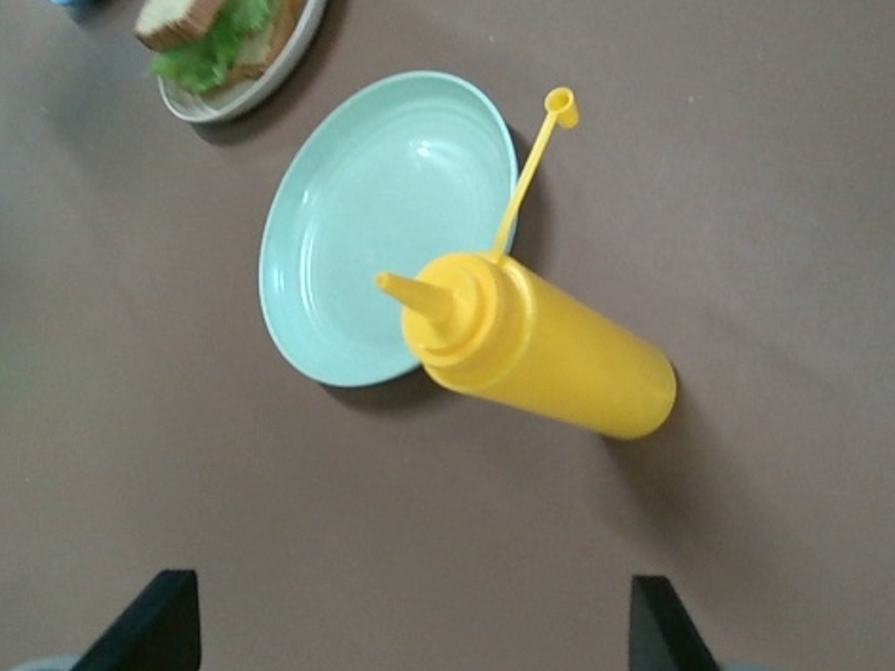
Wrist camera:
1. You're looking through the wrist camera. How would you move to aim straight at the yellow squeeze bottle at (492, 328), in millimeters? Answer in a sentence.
Adjust 19 mm right and 50 mm up.
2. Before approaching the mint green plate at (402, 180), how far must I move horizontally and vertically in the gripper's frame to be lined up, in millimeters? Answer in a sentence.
It's 28 mm left and 113 mm up in the gripper's frame.
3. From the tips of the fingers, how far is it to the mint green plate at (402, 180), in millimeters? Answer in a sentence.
I estimate 336 mm.
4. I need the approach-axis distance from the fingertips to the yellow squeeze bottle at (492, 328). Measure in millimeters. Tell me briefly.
Estimated 69 mm.
